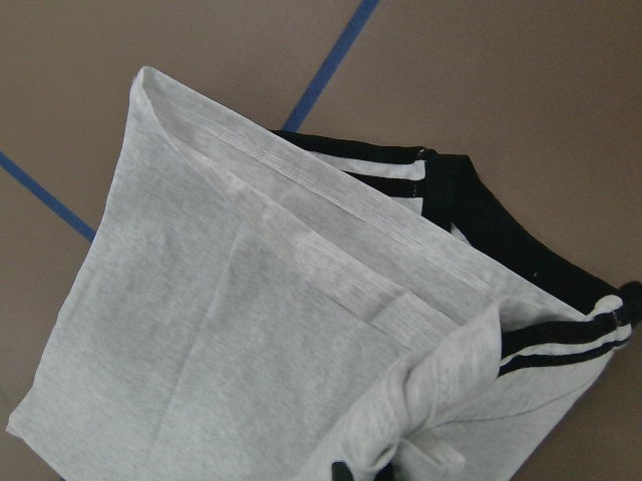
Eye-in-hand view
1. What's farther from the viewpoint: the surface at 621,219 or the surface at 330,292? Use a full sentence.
Of the pair the surface at 621,219 and the surface at 330,292, the one farther out is the surface at 330,292.
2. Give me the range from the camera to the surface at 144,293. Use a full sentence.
The surface at 144,293 has a depth from the camera of 13.6 inches.
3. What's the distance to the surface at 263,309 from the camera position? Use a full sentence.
The distance between the camera and the surface at 263,309 comes out to 12.7 inches.
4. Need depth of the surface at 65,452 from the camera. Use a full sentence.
The distance from the camera to the surface at 65,452 is 14.8 inches.
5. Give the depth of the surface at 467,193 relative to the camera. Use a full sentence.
Relative to the camera, the surface at 467,193 sits at a depth of 11.1 inches.
